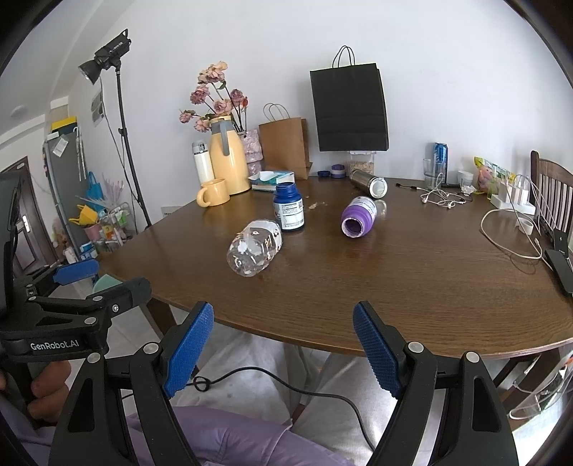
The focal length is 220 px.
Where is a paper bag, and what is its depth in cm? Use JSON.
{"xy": [283, 138], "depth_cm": 84.2}
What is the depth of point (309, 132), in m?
0.845
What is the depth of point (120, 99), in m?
0.699
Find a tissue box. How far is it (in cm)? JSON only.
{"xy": [265, 180], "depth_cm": 72.7}
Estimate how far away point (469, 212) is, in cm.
45.4
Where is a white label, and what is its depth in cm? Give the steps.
Location: (289, 214)
Opposite edges: (276, 217), (303, 213)
Size in pixels = √((303 − 276)² + (217 − 213)²) = 27 px
Real size ≈ 5.7 cm
Depth = focal length × real size ÷ size in pixels = 220 × 5.7 ÷ 27 = 46.4 cm
